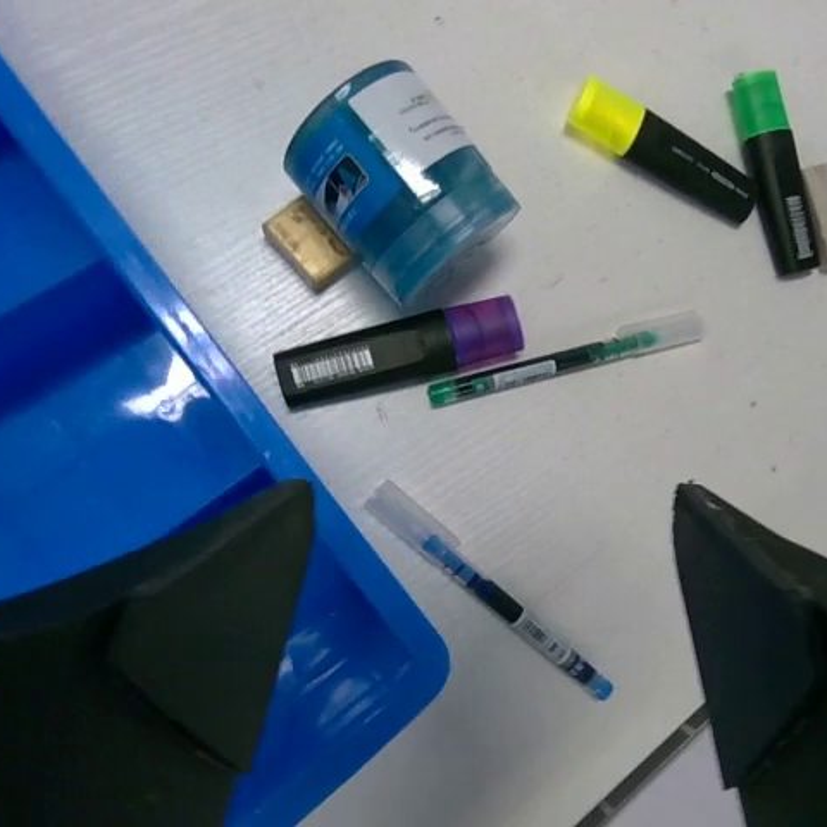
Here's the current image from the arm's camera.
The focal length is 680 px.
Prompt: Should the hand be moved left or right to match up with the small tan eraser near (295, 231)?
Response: left

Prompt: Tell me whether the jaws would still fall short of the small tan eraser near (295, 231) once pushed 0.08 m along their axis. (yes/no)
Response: yes

